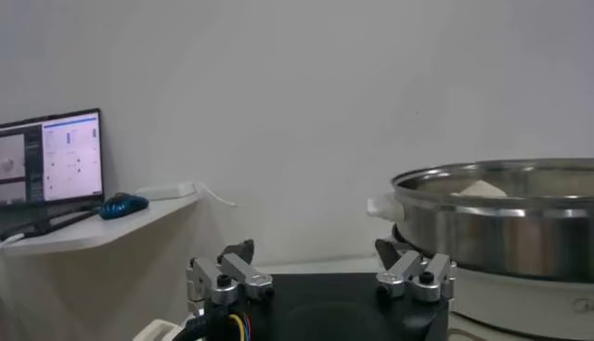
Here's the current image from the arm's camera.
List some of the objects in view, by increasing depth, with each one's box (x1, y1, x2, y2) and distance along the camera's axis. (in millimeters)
1. silver metal steamer pot: [392, 158, 594, 283]; 248 mm
2. blue computer mouse: [99, 194, 149, 220]; 546 mm

